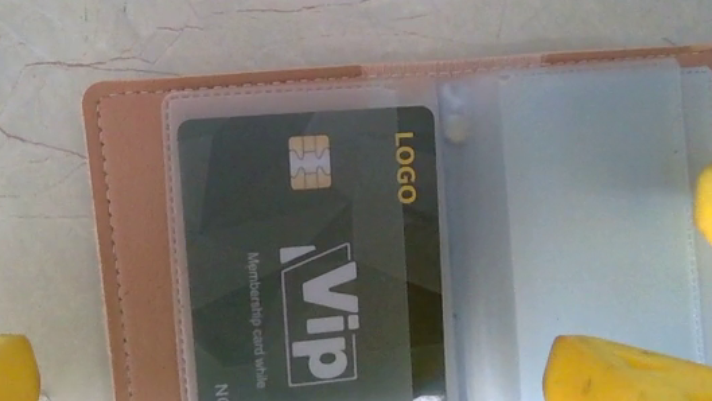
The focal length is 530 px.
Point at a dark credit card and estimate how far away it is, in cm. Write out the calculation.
Position in the image: (311, 207)
Opposite edges: (191, 307), (440, 296)
Size in the image = √((440 − 191)² + (307 − 296)²) = 249 px
Real size ≈ 5.4 cm
Distance from the camera = focal length × real size ÷ size in the image = 530 × 5.4 ÷ 249 = 11.5 cm
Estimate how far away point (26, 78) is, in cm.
11.0
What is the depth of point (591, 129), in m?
0.127
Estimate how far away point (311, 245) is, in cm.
11.1
